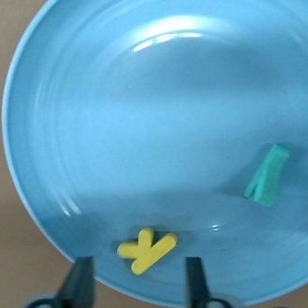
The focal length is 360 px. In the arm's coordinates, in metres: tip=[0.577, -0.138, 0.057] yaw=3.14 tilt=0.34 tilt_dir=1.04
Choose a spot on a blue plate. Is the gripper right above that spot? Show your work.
Blue plate: at (139, 54)
Spot straight below the gripper: (158, 211)
Gap right in the image ~ -0.008 m
Gap up in the image ~ 0.092 m
Image right, in the arm's axes = (cos(yaw), sin(yaw)) = (cos(3.14), sin(3.14)) = (-1.000, 0.002)
Image up, in the arm's axes = (-sin(yaw), cos(yaw)) = (-0.002, -1.000)
Move = gap right * image right + gap up * image up = -0.008 * (-1.000, 0.002) + 0.092 * (-0.002, -1.000) = (0.008, -0.092) m
New position = tip + move = (0.577, -0.138) + (0.008, -0.092) = (0.585, -0.230) m
Length of the move = sqrt(0.008**2 + (-0.092)**2) = 0.092 m
Lined up (within 0.02 m)? 0.092 >= 0.02, so no
